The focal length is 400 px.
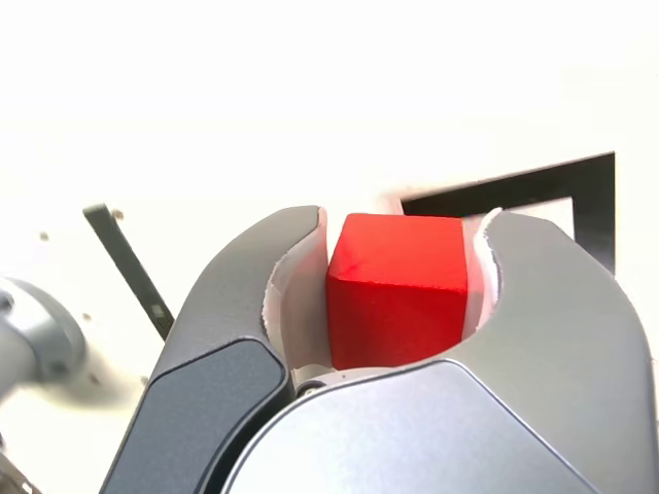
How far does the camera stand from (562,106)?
17.4 cm

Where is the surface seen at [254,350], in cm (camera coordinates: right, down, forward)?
(-1.3, 1.8, 7.1)

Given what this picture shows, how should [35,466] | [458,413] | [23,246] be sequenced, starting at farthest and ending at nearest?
1. [35,466]
2. [23,246]
3. [458,413]

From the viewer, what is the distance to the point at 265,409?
0.06 m

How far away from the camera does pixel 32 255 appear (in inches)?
10.82

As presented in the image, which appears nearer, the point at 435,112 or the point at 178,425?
the point at 178,425

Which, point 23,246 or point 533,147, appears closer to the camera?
point 533,147

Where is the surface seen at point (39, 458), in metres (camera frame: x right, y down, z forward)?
(-0.298, 0.220, 0.414)

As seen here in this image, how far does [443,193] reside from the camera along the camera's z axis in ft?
0.66

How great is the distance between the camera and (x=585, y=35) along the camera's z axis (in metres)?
0.16

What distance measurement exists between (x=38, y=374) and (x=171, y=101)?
240 millimetres

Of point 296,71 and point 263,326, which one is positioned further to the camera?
point 296,71

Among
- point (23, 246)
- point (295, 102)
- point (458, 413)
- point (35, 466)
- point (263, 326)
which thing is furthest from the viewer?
point (35, 466)

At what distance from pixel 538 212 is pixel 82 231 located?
26.8 cm

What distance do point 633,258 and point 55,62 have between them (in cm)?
31.2

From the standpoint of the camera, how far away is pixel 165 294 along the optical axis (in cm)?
27.0

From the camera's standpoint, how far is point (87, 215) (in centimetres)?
25.0

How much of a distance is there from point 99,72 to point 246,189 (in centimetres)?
9.4

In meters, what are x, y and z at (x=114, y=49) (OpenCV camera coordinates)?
(-0.105, -0.098, 0.197)

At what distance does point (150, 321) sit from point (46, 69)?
166 mm

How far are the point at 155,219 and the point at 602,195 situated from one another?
240 millimetres

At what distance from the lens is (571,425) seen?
0.05 meters

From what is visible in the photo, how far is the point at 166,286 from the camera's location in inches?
10.47
